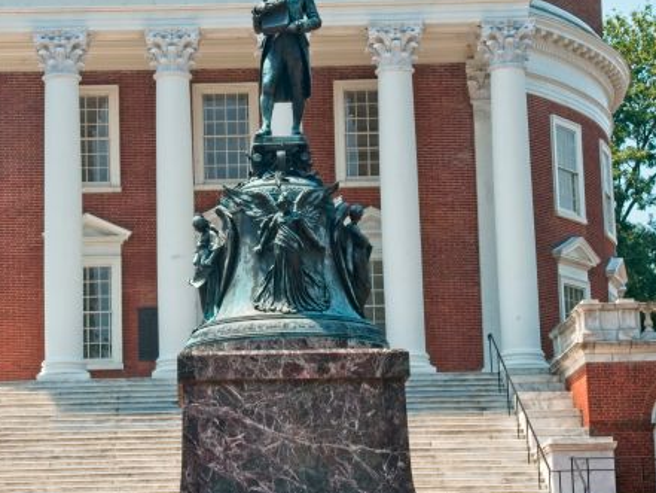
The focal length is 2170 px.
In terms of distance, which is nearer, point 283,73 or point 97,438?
point 283,73

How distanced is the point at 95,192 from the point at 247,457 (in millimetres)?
29270

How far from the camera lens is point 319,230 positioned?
821 inches

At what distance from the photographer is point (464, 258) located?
47639mm

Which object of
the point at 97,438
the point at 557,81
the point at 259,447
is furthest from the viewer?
the point at 557,81

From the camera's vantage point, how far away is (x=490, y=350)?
151 feet

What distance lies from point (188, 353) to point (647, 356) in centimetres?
2171

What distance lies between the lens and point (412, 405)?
1587 inches

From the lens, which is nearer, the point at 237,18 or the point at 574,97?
the point at 237,18

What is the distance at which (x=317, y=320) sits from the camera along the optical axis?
65.7 feet

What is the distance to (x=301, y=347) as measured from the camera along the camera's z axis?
19.7 m

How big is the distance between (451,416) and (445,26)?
30.7ft

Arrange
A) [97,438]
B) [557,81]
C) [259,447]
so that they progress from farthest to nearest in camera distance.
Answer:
[557,81]
[97,438]
[259,447]

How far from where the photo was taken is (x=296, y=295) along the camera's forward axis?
806 inches

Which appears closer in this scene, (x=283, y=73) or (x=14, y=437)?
(x=283, y=73)

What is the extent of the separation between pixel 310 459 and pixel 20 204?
2891cm

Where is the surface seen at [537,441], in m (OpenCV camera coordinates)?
(3.56, 3.31, 37.25)

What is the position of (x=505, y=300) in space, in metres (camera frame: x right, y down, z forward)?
(3.52, 1.06, 43.52)

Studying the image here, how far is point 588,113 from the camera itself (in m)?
54.5

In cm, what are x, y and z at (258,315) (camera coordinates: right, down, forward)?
(-65, 64, 2019)

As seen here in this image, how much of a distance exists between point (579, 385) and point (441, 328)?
6858mm

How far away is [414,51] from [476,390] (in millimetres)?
7623

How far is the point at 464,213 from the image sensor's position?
47870 mm
